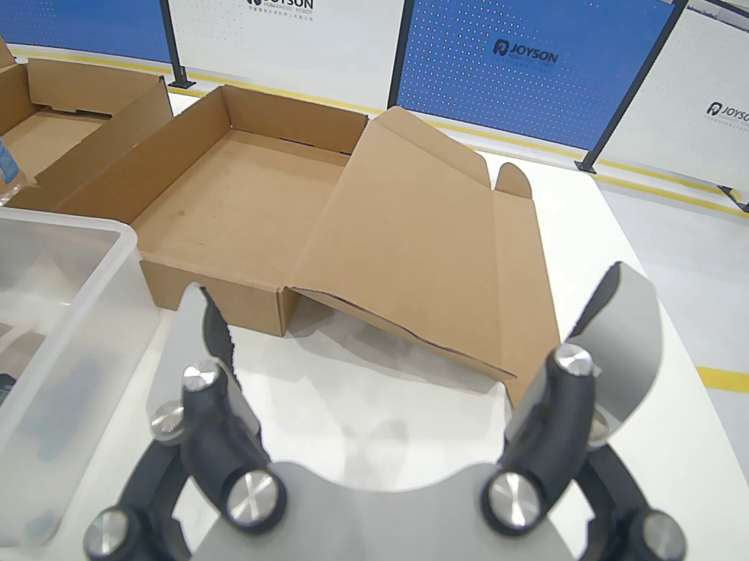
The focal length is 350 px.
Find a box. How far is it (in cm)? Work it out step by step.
Pixel: (249, 199)
Edge pixels: (116, 162), (547, 280)
Size in the image = √((547 − 116)² + (280 − 162)²) = 447 px
Actual size ≈ 48.2 cm
Depth = focal length × actual size ÷ size in the image = 350 × 48.2 ÷ 447 = 37.7 cm
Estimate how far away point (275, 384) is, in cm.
27.6
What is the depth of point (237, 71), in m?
2.337
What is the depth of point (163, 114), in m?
0.469
